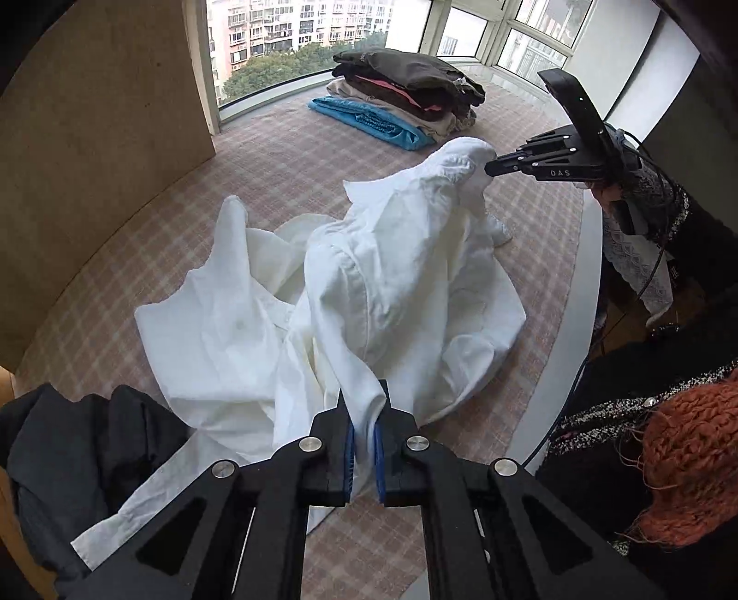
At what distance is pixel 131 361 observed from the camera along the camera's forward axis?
0.759ft

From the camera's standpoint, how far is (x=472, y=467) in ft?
0.229

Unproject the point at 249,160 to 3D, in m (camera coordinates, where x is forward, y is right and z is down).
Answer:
(0.385, -0.188, -0.246)

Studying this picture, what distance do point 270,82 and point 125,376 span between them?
24.09 inches

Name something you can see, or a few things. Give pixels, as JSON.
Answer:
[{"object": "crumpled white shirt", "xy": [369, 295]}, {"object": "wooden panel", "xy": [92, 138]}, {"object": "dark garment", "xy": [69, 470]}]

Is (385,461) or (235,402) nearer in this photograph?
(385,461)

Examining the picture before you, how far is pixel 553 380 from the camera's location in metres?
0.291

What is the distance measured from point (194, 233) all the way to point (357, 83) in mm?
418

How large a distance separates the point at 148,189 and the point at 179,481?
38.2cm

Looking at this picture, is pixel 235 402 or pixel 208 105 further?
pixel 208 105

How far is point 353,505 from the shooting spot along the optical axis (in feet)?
0.694

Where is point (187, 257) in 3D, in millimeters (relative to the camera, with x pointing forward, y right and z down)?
(295, -218, -67)

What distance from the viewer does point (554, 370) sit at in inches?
11.70

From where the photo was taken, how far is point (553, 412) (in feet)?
0.899

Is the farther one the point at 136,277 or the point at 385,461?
the point at 136,277

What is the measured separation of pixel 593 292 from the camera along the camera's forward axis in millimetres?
368

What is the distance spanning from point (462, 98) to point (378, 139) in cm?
17.5

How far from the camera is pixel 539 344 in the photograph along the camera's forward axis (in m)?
0.309
